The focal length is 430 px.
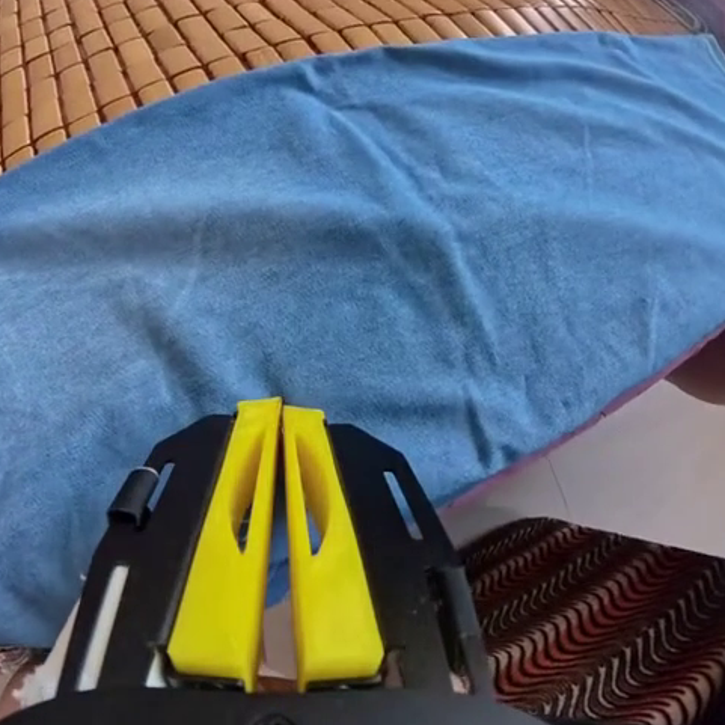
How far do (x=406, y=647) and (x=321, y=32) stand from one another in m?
0.368

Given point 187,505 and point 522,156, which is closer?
point 187,505

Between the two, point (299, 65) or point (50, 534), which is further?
point (299, 65)

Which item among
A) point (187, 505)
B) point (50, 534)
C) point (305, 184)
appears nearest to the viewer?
point (187, 505)

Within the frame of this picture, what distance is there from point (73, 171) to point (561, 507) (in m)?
0.975

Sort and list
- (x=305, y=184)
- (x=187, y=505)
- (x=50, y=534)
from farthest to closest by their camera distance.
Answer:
(x=305, y=184)
(x=50, y=534)
(x=187, y=505)

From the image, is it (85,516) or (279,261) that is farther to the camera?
(279,261)

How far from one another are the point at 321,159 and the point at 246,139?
46 mm

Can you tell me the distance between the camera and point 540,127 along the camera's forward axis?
10.03 inches

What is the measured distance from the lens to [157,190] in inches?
8.08

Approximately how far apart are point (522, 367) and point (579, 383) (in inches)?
1.35

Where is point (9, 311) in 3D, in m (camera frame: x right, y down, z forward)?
(-0.187, -0.033, 0.176)

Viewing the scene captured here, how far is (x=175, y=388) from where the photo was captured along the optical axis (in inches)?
7.09

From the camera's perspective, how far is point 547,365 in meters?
0.210

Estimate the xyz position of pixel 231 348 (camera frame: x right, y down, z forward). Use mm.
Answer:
(-60, -7, 188)

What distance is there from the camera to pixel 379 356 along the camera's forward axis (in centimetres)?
19.8

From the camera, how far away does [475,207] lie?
0.225 m

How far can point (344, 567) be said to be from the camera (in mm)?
73

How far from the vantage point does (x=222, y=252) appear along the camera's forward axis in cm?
20.0

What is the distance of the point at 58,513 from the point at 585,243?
315 mm

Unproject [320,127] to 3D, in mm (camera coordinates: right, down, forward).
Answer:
(-20, -138, 228)

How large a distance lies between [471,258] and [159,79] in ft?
0.796

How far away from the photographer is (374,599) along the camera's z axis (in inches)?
2.65
